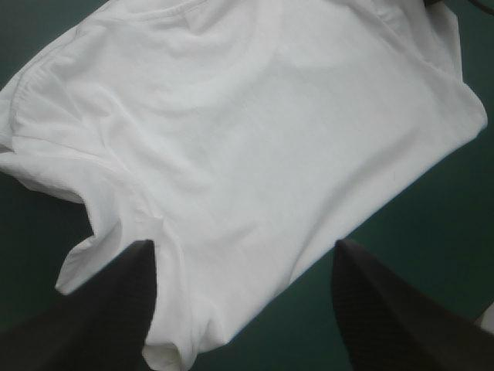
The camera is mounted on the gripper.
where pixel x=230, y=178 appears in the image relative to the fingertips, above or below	above
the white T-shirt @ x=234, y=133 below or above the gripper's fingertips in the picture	above
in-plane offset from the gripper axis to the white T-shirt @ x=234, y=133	left: 8 mm / down: 23 mm
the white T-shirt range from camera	348 mm
